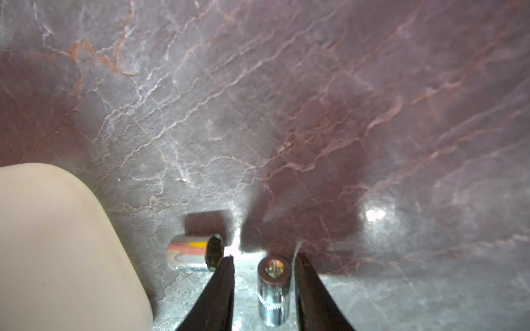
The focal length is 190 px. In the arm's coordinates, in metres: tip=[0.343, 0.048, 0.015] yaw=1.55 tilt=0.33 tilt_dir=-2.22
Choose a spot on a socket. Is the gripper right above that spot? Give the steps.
Socket: at (273, 289)
Spot straight below the gripper: (262, 268)
Offset right in the image ~ 0.007 m
Offset up in the image ~ -0.002 m
Image right, in the arm's axes = (cos(yaw), sin(yaw)) = (cos(1.55), sin(1.55)) = (0.021, 1.000)
Image up, in the arm's axes = (-sin(yaw), cos(yaw)) = (-1.000, 0.021)
Move = offset right * image right + offset up * image up = 0.007 * (0.021, 1.000) + (-0.002) * (-1.000, 0.021) = (0.002, 0.007) m
New position = tip + move = (0.343, 0.048) + (0.002, 0.007) = (0.345, 0.055) m
Distance to move = sqrt(0.002**2 + 0.007**2) = 0.007 m
Lined up (within 0.02 m)? 0.007 < 0.02, so yes
